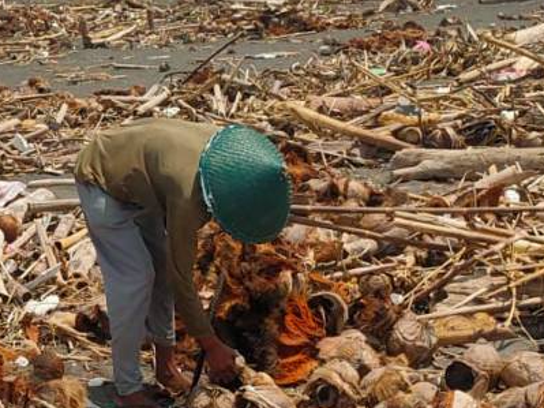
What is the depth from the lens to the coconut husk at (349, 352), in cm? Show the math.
Opposite edges: (319, 344), (380, 364)
Real size across the view ≈ 32.4 cm
Apparent size = sqrt((380 - 319)^2 + (364 - 344)^2) = 64 px
Focal length ≈ 1110 px
Depth = focal length * real size / apparent size = 1110 * 32.4 / 64 = 561.9 cm
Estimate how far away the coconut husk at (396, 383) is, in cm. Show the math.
Opposite edges: (363, 398), (422, 374)
Real size across the view ≈ 29.9 cm
Apparent size = sqrt((422 - 363)^2 + (398 - 374)^2) = 64 px
Depth = focal length * real size / apparent size = 1110 * 29.9 / 64 = 518.6 cm
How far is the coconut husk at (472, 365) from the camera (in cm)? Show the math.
Opposite edges: (445, 368), (502, 368)
Real size across the view ≈ 26.5 cm
Apparent size = 502 - 445 = 57 px
Depth = focal length * real size / apparent size = 1110 * 26.5 / 57 = 516.1 cm
